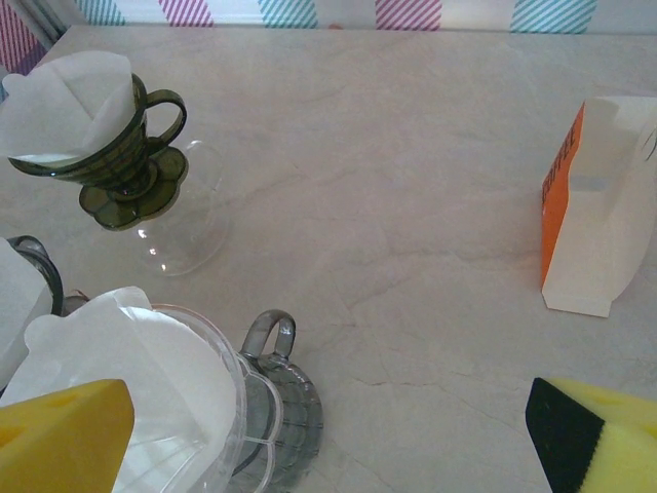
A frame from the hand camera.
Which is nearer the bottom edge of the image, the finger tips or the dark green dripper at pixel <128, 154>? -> The finger tips are closer to the bottom edge than the dark green dripper at pixel <128, 154>.
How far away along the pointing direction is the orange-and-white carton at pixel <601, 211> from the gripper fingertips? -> I'd say 282 millimeters.
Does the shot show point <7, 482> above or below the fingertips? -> In the shot, point <7, 482> is below the fingertips.
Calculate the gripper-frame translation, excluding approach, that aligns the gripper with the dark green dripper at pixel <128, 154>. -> Move the gripper 144 millimeters to the left and 5 millimeters up.
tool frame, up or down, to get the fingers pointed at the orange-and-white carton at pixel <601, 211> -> To aim directly at the orange-and-white carton at pixel <601, 211>, the end effector must shift, in its own frame, down.
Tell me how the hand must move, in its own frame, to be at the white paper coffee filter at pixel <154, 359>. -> Measured from the fingertips in gripper coordinates, the white paper coffee filter at pixel <154, 359> lies 88 millimeters to the left, 69 millimeters down and 89 millimeters forward.
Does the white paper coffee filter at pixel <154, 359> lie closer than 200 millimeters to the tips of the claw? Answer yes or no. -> yes
